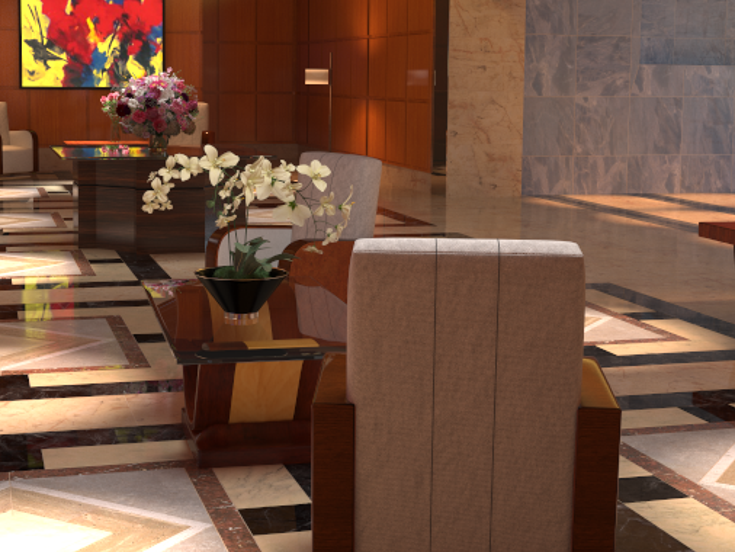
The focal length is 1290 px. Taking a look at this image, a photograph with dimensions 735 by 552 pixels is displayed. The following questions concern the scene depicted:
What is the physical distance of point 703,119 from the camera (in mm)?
15407

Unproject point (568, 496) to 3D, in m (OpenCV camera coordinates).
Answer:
(0.48, 0.53, 3.15)

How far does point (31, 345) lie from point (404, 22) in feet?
32.6

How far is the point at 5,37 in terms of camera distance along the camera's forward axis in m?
17.2

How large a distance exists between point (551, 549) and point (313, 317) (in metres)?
1.63

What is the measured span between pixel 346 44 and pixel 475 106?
4.05m

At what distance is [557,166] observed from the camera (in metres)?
14.9

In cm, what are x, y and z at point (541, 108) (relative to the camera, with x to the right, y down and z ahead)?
(199, -193, 1476)

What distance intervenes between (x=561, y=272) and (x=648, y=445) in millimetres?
2036

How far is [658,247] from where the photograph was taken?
10.4m

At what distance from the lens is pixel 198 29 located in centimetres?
1799

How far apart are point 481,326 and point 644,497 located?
1483 millimetres

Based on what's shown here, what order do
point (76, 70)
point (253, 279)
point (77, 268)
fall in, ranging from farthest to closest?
point (76, 70), point (77, 268), point (253, 279)

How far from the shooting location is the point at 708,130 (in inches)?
608

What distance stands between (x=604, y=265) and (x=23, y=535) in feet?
20.7

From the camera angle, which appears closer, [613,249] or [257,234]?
[257,234]

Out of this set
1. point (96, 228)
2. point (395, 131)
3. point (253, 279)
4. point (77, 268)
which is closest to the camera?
point (253, 279)

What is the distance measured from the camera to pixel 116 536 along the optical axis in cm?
379

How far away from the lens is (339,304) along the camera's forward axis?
4.86 metres

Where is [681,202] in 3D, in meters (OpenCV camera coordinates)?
(3.46, -0.81, 14.23)

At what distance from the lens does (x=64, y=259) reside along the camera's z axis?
933 centimetres

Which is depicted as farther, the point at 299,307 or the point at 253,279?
the point at 299,307

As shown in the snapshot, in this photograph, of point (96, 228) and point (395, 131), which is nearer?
point (96, 228)
